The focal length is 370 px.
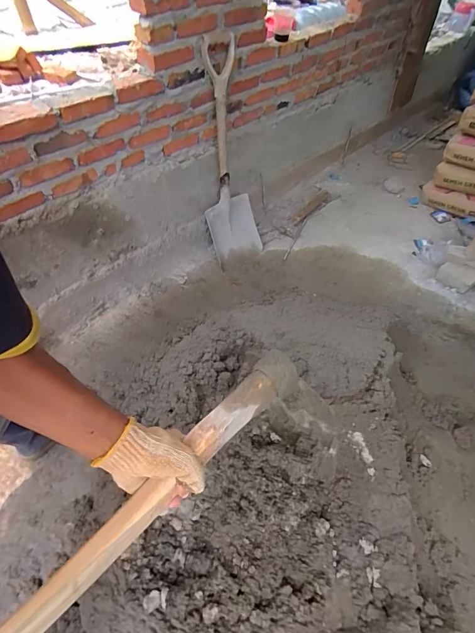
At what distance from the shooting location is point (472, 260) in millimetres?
1581

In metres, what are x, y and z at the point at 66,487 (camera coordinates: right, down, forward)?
(-0.492, 0.492, 1.060)

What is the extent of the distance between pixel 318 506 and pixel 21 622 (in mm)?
789

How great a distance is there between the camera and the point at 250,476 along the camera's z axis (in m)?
0.702

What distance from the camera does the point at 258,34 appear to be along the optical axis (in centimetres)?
143.3

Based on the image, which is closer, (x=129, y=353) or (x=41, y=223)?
(x=41, y=223)

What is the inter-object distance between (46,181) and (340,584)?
134.9 centimetres

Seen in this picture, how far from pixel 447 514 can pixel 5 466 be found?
1320 mm

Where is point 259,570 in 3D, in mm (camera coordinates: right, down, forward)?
(50, 588, 853)

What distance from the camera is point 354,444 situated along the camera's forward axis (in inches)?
41.14

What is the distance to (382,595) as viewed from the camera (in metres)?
0.861

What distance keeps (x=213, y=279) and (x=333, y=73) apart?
3.973 ft

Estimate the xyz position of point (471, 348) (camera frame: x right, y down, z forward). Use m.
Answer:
(0.912, 0.124, 1.438)

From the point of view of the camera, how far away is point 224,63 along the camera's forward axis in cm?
128.9

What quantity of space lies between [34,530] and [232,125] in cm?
159.4

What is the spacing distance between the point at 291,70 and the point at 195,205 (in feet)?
2.324

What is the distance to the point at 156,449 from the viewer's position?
0.426 m

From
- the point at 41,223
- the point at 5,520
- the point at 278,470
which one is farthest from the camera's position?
the point at 41,223

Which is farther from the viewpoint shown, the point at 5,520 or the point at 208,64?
the point at 208,64

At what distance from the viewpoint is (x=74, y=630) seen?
0.814m

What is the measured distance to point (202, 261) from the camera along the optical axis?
1715mm

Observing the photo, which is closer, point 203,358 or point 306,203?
point 203,358

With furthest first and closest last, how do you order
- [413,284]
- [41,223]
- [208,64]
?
[413,284] > [208,64] > [41,223]
